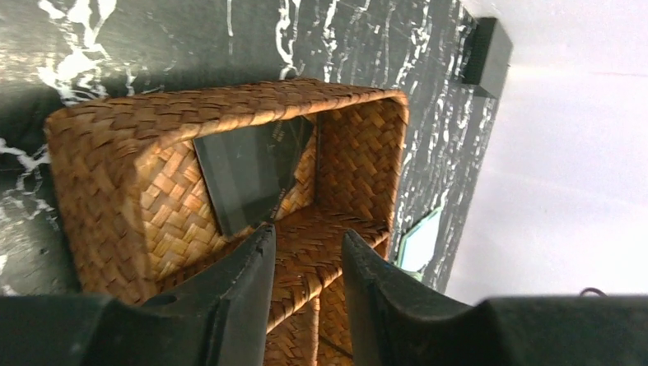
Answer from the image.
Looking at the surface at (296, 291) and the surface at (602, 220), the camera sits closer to the surface at (296, 291).
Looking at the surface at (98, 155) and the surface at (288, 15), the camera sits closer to the surface at (98, 155).
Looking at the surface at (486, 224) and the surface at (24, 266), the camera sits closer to the surface at (24, 266).
